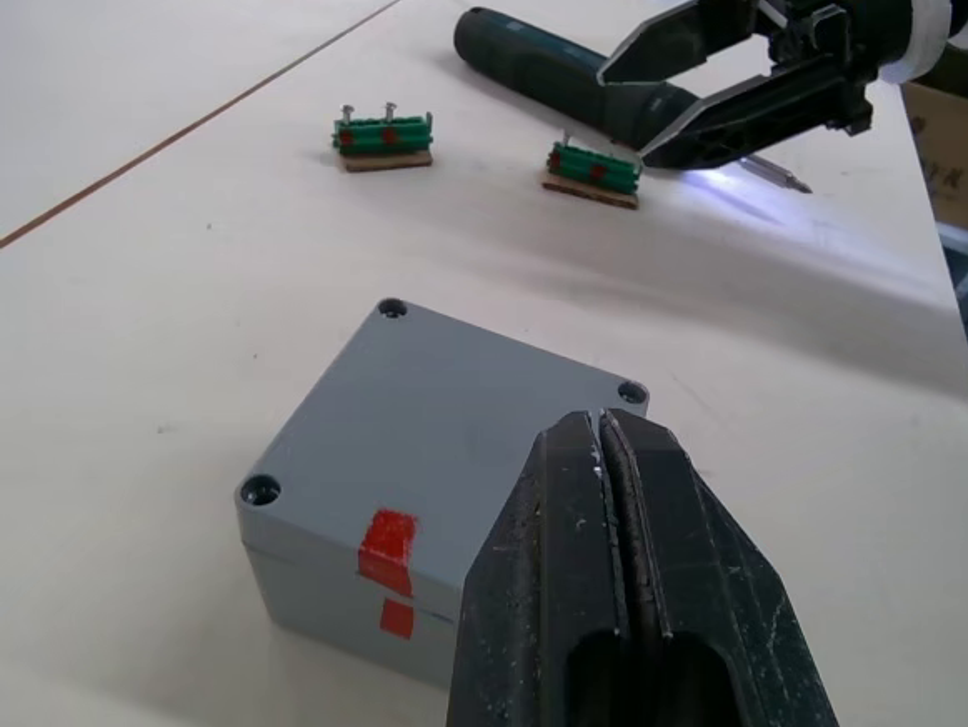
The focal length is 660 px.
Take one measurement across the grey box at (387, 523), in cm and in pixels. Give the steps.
True size ≈ 9.0 cm
Opposite edges: (307, 635), (519, 342)
Size in the image = sqrt((519 - 307)^2 + (635 - 342)^2) = 362 px
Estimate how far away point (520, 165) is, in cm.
34.2
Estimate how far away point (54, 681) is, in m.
0.146
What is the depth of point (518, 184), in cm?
33.0
